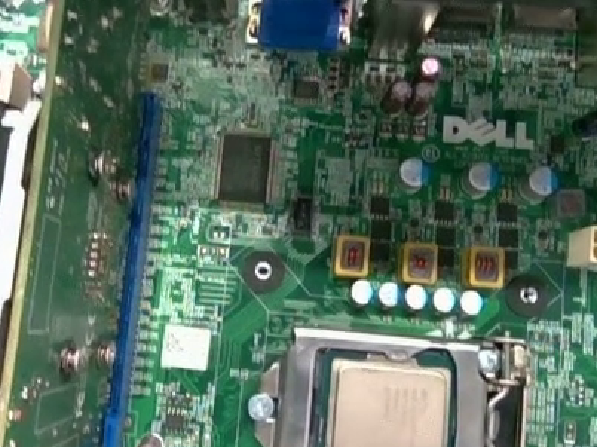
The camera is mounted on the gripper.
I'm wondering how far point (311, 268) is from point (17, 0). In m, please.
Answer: approx. 0.120 m
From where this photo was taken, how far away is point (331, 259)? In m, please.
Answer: approx. 0.168 m
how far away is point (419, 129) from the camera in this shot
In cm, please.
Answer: approx. 17.6 cm
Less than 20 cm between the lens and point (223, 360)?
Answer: yes
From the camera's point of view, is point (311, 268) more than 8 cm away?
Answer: yes
